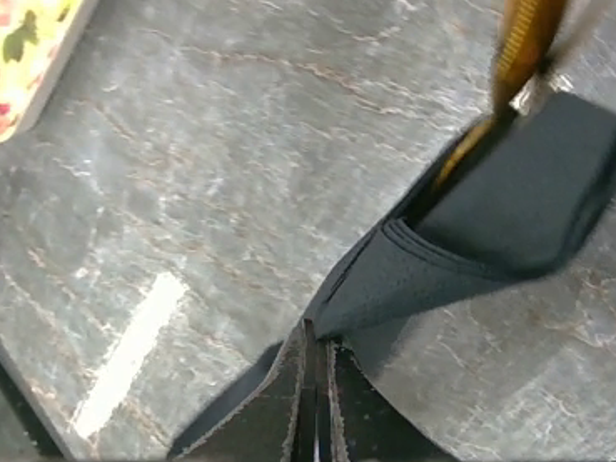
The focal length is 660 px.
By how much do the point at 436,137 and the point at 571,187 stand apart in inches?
3.96

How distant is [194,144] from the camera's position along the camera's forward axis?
28.3 cm

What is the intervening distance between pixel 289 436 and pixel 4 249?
0.334 metres

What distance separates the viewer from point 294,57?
0.825 feet

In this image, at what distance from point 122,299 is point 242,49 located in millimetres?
133

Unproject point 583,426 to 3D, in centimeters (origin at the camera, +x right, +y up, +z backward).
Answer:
(8.5, -6.0, -19.5)

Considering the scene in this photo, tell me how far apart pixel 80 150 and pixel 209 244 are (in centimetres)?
9.6

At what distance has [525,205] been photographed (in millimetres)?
123

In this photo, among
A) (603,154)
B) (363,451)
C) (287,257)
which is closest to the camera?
(363,451)

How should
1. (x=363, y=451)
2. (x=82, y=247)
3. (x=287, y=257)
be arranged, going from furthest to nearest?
(x=82, y=247) → (x=287, y=257) → (x=363, y=451)

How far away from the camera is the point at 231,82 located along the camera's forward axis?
27.0cm

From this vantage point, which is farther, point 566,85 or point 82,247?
point 82,247

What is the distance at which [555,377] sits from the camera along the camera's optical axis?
7.86 inches

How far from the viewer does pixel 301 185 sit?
0.252 m

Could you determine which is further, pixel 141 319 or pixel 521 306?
pixel 141 319

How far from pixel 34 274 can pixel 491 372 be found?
0.843 ft

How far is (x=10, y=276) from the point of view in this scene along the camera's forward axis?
1.218 ft

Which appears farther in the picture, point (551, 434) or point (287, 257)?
point (287, 257)

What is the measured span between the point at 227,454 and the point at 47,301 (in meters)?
0.302

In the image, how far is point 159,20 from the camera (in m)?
0.292

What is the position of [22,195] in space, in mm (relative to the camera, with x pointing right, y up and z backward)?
(-156, 19, -360)

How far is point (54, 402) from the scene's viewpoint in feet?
1.160

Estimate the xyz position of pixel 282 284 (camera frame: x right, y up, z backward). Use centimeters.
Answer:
(-1.0, -2.1, -25.9)
